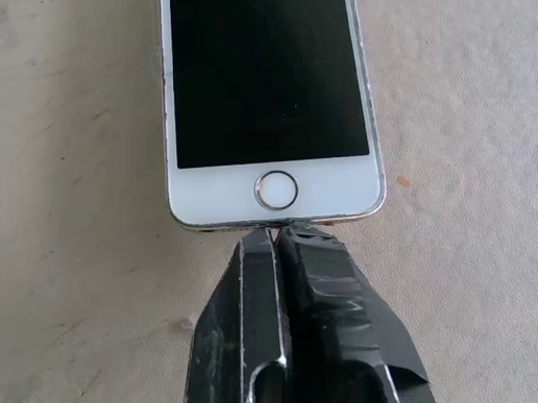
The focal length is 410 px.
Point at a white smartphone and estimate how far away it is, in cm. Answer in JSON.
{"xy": [273, 144], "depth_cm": 10.8}
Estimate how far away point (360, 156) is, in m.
0.108
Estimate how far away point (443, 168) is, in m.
0.124
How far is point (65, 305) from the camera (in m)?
0.113
